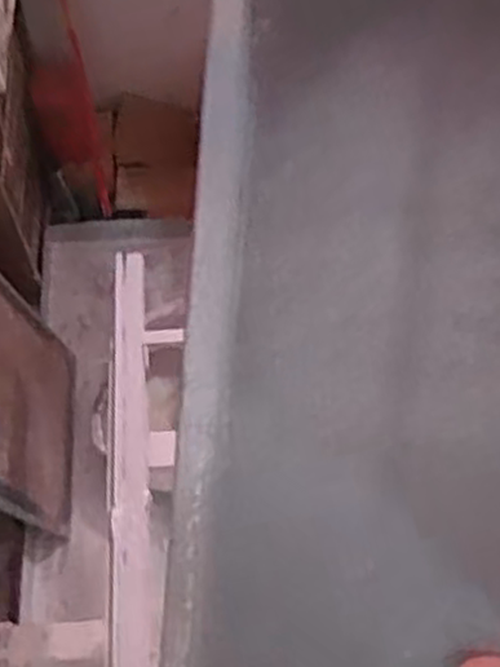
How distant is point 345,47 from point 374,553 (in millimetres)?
315

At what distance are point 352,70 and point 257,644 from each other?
1.234 ft

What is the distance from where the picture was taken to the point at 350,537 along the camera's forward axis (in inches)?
22.33

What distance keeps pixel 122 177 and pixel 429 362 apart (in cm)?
97.5

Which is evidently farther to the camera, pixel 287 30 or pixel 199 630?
pixel 199 630

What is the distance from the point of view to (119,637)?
89.3 cm

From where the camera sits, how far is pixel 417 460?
549 mm

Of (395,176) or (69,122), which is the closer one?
(395,176)

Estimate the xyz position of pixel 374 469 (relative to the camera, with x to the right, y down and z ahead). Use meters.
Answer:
(0.077, 0.084, 0.553)

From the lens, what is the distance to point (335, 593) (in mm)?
577

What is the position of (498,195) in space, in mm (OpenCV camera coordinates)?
(144, -80, 507)

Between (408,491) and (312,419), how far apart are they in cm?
7.5

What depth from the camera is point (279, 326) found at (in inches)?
21.35

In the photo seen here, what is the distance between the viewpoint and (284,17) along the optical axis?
509mm

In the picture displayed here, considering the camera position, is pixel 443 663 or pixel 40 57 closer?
pixel 443 663

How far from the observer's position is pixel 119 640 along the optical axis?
0.893 meters

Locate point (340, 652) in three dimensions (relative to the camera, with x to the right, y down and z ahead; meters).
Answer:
(0.058, 0.206, 0.585)

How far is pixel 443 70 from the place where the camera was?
509 millimetres

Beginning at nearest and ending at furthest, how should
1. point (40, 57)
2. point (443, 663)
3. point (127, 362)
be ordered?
point (443, 663), point (127, 362), point (40, 57)

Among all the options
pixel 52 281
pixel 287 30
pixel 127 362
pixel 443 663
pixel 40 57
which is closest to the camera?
pixel 287 30

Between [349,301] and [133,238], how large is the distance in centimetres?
102.2

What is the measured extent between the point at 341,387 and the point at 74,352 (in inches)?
36.08

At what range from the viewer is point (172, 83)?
4.458 feet
